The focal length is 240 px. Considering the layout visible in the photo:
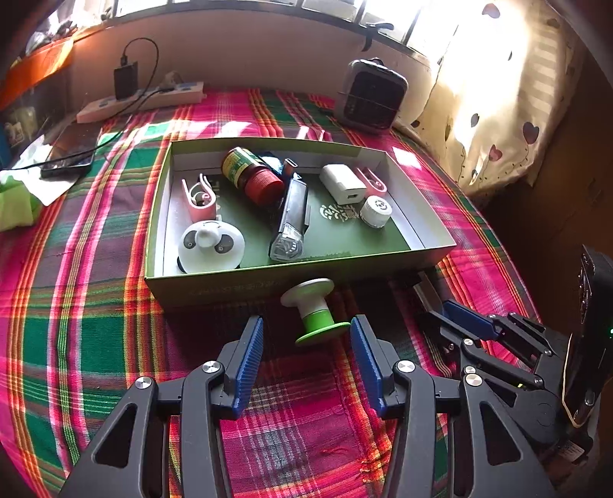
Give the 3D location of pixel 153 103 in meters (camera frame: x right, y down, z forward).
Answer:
(-0.259, -0.266, 0.271)

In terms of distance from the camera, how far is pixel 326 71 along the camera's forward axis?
0.415m

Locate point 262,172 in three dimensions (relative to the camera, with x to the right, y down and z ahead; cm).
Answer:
(-3.4, -6.9, 17.5)

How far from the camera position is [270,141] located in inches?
8.12

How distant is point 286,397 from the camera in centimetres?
11.7

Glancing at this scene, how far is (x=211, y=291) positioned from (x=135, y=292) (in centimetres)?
5.9

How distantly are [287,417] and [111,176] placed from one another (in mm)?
265

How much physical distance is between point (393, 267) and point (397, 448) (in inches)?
5.66

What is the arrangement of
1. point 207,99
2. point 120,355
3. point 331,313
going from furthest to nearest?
point 207,99, point 331,313, point 120,355

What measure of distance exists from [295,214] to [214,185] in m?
0.091

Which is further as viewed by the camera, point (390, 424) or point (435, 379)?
point (390, 424)

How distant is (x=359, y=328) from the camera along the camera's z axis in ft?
0.342

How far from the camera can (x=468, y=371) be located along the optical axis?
7.0cm

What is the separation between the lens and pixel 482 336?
5.55 inches

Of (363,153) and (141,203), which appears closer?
(141,203)

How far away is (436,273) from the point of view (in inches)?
8.18

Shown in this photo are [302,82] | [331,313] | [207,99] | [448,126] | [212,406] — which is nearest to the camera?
[212,406]

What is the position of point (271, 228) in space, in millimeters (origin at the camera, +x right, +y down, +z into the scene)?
(-27, -25, 183)

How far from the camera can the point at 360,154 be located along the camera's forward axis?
249 millimetres

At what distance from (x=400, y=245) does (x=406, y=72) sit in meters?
0.545

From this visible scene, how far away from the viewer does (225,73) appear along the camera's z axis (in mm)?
366

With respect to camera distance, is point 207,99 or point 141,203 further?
point 207,99

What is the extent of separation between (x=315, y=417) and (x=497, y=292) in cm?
26.6
